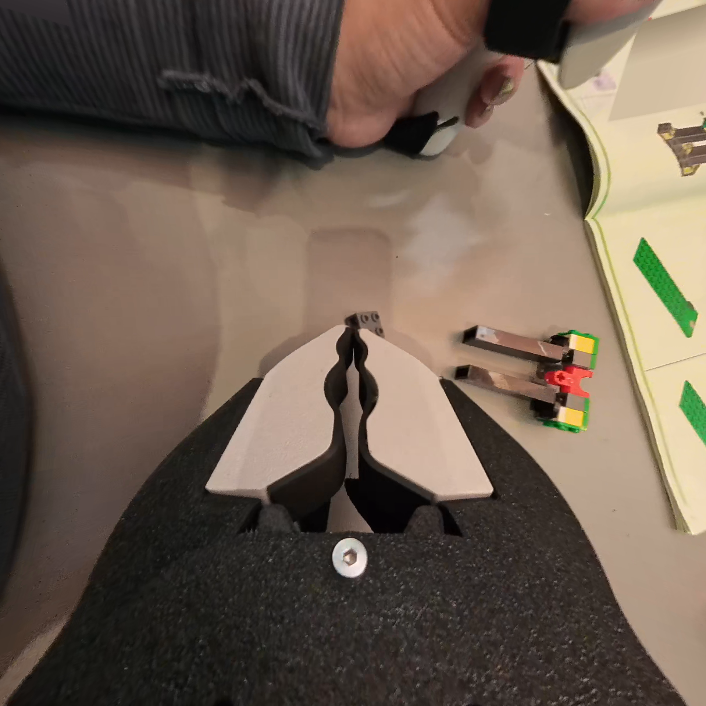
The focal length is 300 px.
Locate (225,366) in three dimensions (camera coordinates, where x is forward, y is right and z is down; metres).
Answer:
(0.151, -0.065, 0.007)

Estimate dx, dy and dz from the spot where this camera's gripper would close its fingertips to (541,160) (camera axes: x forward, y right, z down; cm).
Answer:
(4.7, 12.1, -11.4)

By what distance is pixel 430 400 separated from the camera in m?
0.087

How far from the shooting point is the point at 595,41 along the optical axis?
3.57 inches

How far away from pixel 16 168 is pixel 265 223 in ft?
0.395

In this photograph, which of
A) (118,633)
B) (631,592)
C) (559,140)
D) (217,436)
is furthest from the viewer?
(559,140)

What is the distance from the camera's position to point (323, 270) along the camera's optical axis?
0.163 metres

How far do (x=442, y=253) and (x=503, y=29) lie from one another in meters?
0.093

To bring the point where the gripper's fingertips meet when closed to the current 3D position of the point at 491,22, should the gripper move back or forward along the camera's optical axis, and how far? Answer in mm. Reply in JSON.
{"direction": "back", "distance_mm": 52}

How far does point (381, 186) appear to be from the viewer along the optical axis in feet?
0.567

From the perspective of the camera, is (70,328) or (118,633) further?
(70,328)

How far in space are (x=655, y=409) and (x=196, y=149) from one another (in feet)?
1.000

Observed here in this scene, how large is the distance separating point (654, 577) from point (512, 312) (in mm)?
175

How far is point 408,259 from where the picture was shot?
0.561 ft

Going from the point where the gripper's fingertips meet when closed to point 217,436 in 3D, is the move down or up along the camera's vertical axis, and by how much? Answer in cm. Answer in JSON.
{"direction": "down", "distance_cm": 3.1}

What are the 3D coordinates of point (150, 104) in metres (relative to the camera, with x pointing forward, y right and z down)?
(0.128, -0.087, -0.107)

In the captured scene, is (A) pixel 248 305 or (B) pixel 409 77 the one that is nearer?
(B) pixel 409 77

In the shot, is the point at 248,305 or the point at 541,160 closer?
the point at 248,305

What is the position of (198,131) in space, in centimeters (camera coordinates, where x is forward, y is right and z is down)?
(14.1, -7.4, -10.5)

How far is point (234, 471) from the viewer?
0.220 ft

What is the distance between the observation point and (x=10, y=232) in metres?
0.142

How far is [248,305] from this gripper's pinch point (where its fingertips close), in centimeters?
5.8

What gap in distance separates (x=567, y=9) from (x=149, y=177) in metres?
0.181

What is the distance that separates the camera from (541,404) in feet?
0.549

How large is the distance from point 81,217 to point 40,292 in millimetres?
42

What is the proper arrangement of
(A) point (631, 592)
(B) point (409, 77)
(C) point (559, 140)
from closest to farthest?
1. (B) point (409, 77)
2. (A) point (631, 592)
3. (C) point (559, 140)

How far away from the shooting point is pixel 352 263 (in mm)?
166
